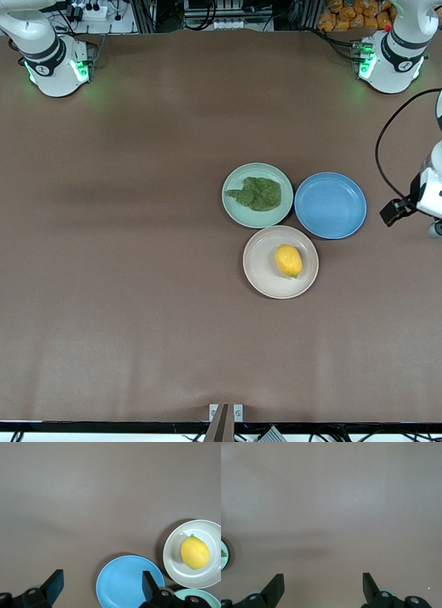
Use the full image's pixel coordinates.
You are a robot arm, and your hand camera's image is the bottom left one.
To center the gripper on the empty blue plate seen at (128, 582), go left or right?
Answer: right
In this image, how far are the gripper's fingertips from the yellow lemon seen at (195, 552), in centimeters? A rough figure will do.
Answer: about 27 cm
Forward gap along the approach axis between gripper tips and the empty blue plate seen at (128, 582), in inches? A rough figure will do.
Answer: about 9 in
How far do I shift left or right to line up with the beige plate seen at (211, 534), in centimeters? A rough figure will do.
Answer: right: 30 cm
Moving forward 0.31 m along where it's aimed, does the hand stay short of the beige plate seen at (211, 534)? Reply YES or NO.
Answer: NO
